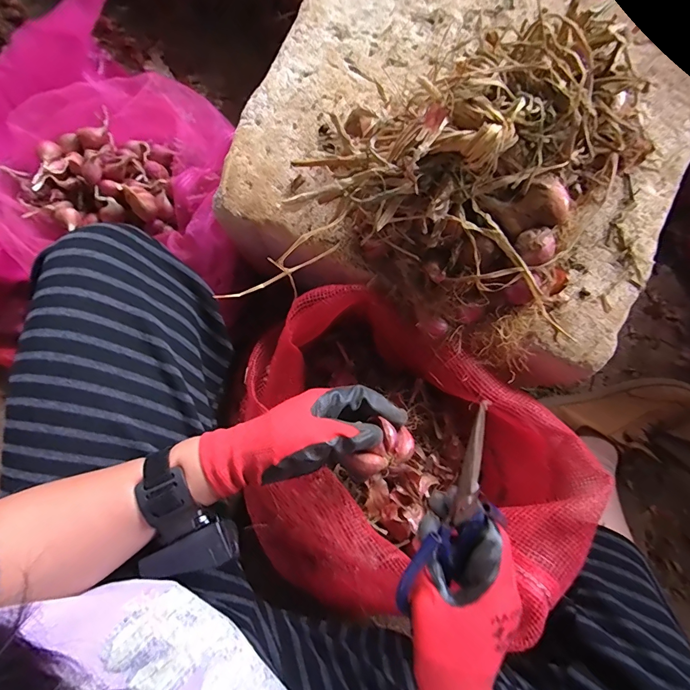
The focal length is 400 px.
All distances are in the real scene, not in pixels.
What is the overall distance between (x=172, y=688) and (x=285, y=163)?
448 mm

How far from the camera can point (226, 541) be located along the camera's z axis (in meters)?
0.310

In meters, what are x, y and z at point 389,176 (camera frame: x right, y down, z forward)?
(0.035, -0.130, 0.309)

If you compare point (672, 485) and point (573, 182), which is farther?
point (672, 485)

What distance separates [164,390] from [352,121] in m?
0.313

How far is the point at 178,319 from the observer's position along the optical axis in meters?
0.415

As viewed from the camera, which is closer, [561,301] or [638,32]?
[561,301]

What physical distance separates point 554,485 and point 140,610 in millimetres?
388

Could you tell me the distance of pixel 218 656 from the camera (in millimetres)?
267

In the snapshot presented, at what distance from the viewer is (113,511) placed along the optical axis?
305mm

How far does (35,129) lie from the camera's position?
550 millimetres

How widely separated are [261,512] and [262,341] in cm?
19.6

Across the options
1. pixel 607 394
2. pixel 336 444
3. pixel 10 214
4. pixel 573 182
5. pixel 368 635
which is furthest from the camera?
pixel 607 394

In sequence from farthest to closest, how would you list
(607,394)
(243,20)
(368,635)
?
(243,20) > (607,394) > (368,635)

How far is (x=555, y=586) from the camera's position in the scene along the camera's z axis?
1.171 feet

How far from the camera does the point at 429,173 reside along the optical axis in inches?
12.39

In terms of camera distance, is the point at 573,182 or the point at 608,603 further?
the point at 608,603

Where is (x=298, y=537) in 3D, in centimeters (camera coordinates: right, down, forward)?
(-5.0, 20.7, 42.6)

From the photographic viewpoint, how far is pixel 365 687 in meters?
0.357

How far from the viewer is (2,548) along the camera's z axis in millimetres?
269

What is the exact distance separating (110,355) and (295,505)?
9.35 inches

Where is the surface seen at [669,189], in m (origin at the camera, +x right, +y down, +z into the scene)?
(0.328, -0.157, 0.406)

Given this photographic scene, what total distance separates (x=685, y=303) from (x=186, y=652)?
91.4 cm
